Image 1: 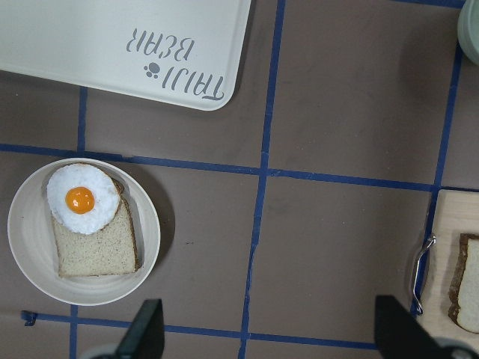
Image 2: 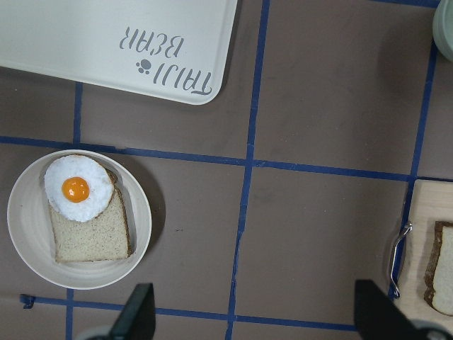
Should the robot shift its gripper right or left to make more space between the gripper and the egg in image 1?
Right.

